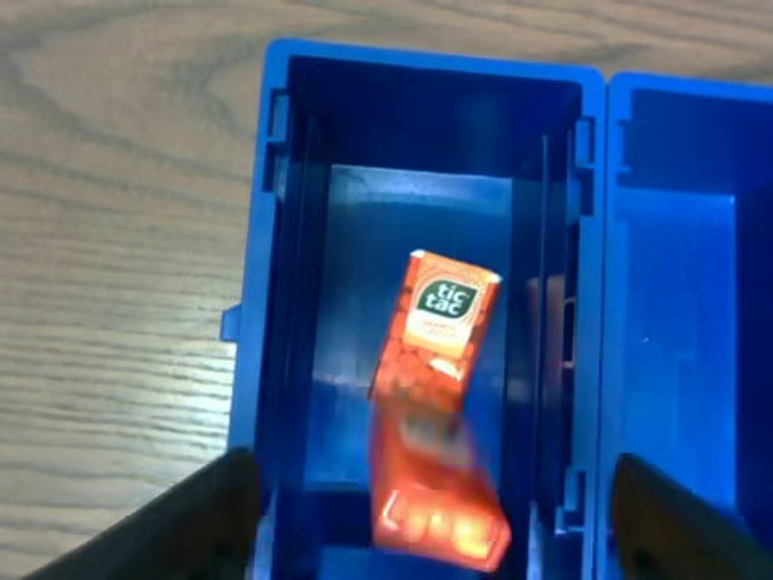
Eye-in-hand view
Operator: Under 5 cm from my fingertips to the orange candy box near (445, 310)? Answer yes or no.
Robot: No
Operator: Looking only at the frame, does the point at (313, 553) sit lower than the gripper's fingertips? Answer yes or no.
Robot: Yes
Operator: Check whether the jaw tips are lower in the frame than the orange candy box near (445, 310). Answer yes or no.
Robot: Yes
